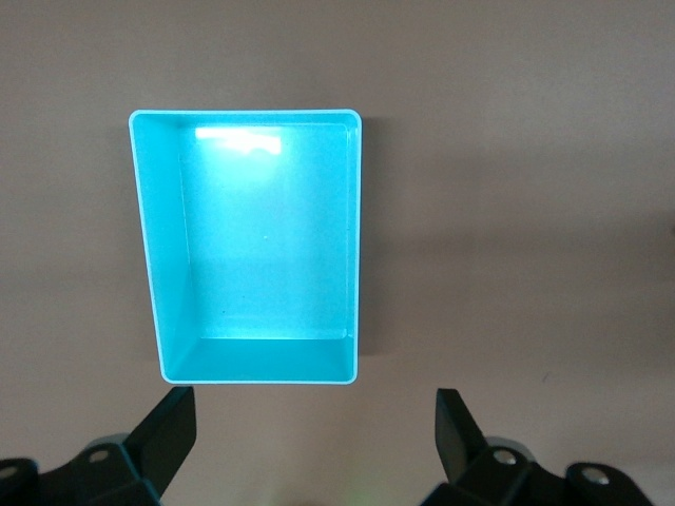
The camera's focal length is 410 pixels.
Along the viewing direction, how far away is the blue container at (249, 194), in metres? 0.543 metres
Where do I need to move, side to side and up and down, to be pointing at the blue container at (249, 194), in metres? left: 0.112 metres, then up: 0.112 metres
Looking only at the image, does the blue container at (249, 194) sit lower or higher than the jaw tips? higher
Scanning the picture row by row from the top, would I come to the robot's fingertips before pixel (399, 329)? no
